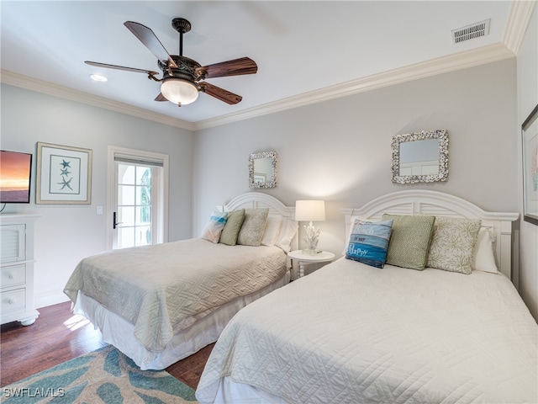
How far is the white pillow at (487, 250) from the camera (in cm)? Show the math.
Edge pixels: (482, 226), (490, 272)
True size ≈ 37.6 cm
Apparent size = sqrt((490 - 482)^2 + (272 - 226)^2) = 47 px
Focal length ≈ 260 px
Distance = focal length * true size / apparent size = 260 * 37.6 / 47 = 208.0 cm
